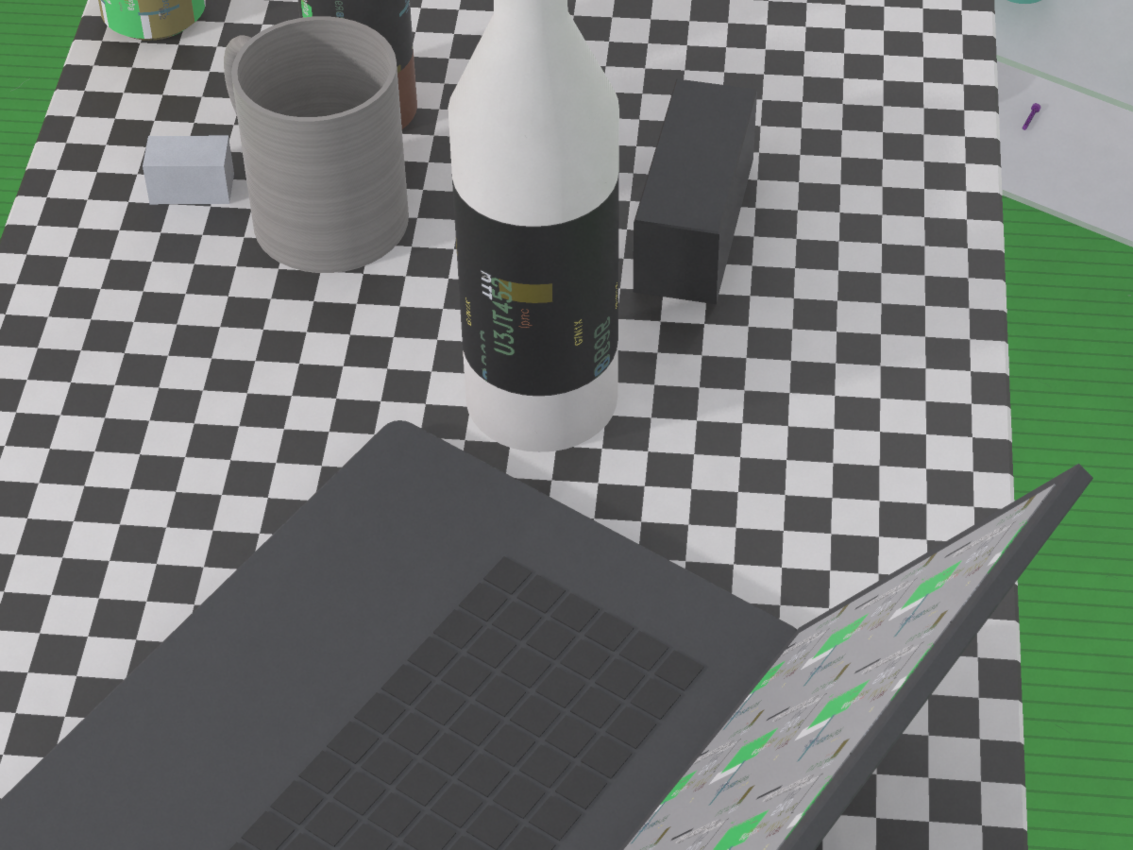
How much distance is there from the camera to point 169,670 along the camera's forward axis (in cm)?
109.0

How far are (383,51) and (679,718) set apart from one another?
1.289 ft

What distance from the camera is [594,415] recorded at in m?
1.188

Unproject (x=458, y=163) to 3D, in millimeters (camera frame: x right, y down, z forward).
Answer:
(-48, -116, 1082)

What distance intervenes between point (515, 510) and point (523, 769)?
14.8 centimetres

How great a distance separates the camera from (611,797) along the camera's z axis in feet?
3.417

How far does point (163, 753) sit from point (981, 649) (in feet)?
1.212

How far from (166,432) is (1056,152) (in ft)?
4.966

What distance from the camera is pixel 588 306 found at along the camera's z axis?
3.709ft

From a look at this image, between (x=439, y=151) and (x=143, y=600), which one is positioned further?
(x=439, y=151)

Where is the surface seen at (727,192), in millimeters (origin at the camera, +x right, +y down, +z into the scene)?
(82, -119, 1243)

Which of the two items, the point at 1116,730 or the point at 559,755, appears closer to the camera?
the point at 559,755

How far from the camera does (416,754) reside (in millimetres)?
1057

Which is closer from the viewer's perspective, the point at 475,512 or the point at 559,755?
the point at 559,755

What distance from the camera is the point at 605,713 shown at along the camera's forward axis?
1070 mm

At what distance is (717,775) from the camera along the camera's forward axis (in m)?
0.985

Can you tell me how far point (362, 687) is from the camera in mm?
1083
